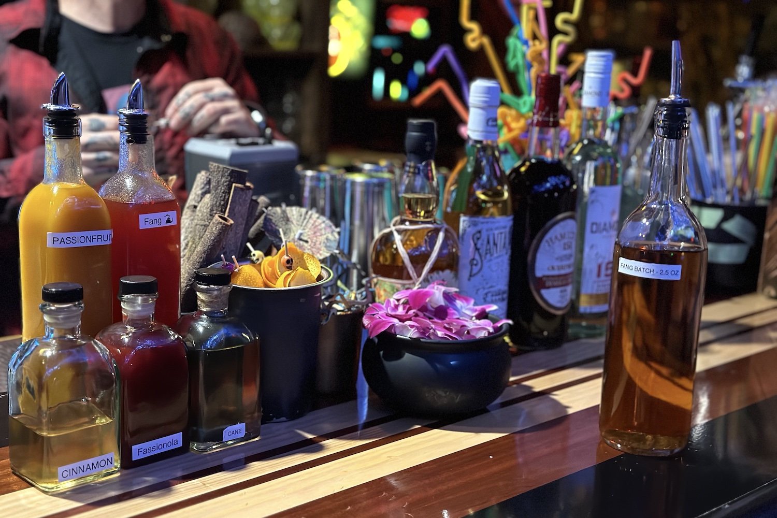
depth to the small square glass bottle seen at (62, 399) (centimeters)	92
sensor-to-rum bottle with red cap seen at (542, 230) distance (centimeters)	129
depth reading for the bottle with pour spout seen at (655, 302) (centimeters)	103
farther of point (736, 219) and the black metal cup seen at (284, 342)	point (736, 219)
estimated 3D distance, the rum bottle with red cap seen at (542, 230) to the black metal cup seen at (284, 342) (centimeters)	36
